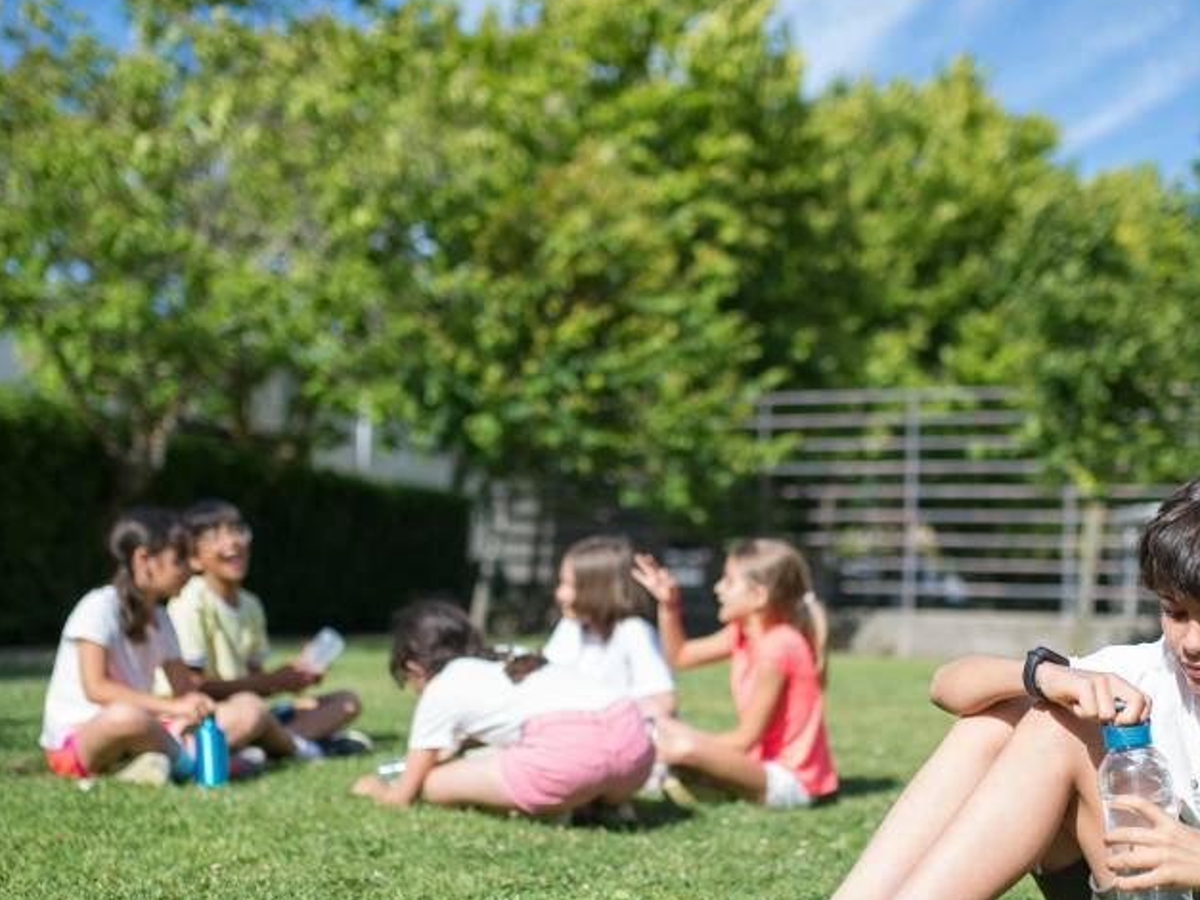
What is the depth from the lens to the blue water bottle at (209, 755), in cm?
571.5
